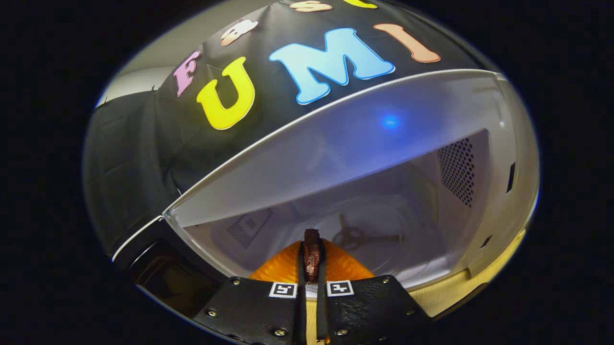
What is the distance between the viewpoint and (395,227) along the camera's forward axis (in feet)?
0.68

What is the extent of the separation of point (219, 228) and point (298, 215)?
19.5cm

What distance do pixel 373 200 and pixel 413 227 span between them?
0.364ft

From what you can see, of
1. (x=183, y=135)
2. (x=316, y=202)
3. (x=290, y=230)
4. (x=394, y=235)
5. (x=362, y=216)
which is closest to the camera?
(x=394, y=235)

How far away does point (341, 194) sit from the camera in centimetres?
33.5

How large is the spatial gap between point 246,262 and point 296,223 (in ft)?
0.52

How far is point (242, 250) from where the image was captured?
0.641ft

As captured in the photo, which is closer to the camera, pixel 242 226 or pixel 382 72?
pixel 242 226

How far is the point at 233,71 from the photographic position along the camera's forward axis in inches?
17.08

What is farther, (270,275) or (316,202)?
(316,202)

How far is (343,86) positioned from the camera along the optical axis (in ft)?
1.25

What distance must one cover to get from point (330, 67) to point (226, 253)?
57.2 centimetres

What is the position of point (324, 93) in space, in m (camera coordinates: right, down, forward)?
(0.039, -0.293, 0.405)

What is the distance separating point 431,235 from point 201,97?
36.50 inches

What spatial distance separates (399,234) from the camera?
0.628 ft

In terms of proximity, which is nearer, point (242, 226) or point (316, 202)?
point (242, 226)

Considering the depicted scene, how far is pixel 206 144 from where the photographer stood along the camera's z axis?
56.7cm

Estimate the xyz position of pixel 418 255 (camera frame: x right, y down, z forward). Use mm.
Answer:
(136, 112, 141)

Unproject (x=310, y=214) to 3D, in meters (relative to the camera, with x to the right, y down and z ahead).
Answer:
(-0.002, 0.091, 0.343)

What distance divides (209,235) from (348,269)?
173 millimetres

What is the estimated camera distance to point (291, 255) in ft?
0.35

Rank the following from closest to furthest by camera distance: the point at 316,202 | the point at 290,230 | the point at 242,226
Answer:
the point at 242,226
the point at 290,230
the point at 316,202

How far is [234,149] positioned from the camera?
0.55m
